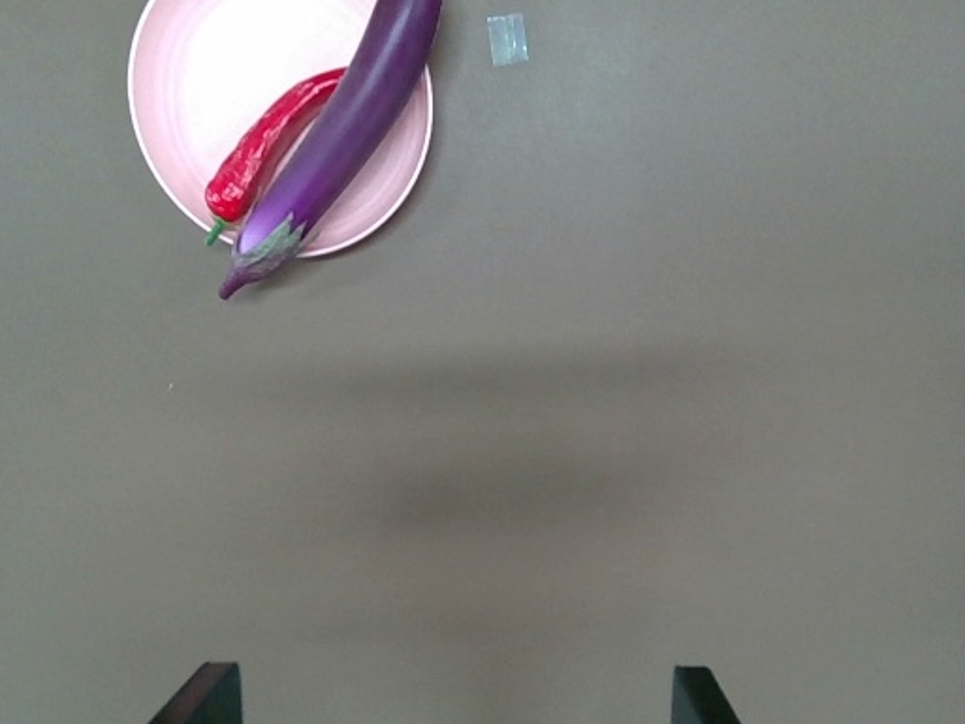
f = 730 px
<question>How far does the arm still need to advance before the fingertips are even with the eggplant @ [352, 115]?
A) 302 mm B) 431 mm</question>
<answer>A) 302 mm</answer>
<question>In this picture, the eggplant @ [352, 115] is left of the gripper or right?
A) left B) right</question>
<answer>A) left</answer>
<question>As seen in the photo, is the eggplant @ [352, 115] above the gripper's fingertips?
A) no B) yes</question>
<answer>B) yes</answer>
